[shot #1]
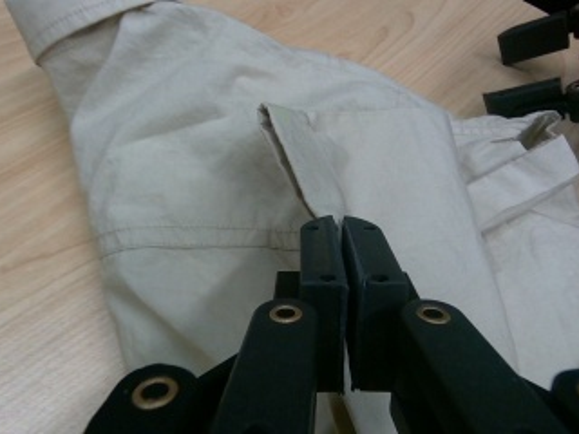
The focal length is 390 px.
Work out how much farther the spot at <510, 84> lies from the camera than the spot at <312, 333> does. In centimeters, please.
20.5
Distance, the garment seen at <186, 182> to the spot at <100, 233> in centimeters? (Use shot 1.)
3.8
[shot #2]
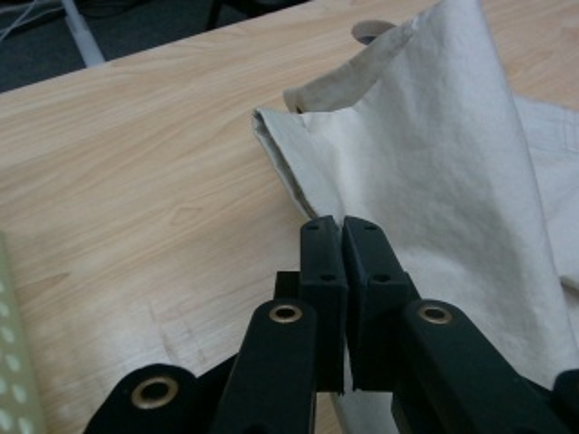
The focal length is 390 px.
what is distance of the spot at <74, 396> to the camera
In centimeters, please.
18.3
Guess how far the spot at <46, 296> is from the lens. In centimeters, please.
21.4
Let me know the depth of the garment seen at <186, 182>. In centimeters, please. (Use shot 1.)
16.1
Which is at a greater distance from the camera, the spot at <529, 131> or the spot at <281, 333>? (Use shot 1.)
spot at <529, 131>
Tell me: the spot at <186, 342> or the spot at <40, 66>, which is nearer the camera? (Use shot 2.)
spot at <186, 342>
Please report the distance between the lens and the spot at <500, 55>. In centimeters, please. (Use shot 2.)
36.4
